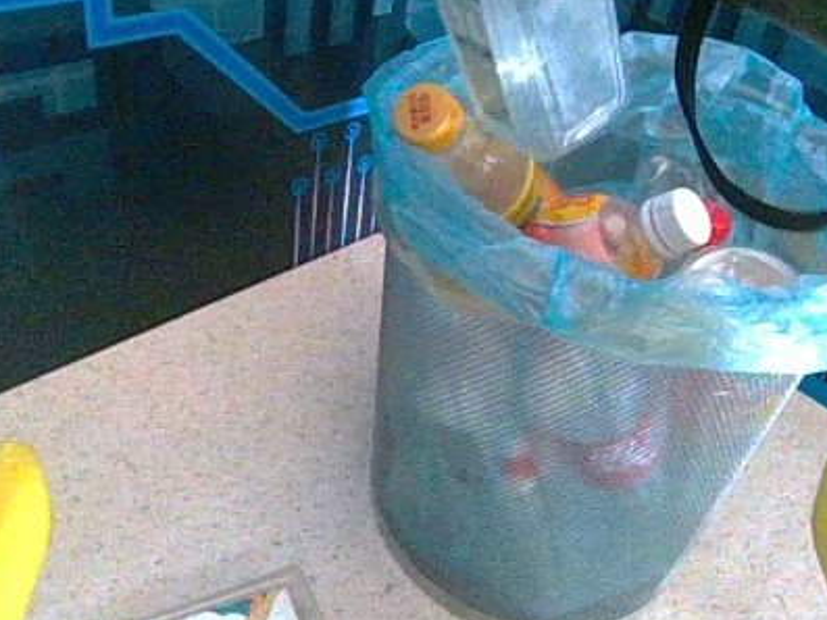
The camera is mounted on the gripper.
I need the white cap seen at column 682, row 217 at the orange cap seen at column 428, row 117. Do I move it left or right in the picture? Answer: left
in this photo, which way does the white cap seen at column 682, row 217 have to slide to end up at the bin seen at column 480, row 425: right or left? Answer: left
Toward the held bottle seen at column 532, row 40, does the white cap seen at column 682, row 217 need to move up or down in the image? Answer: up
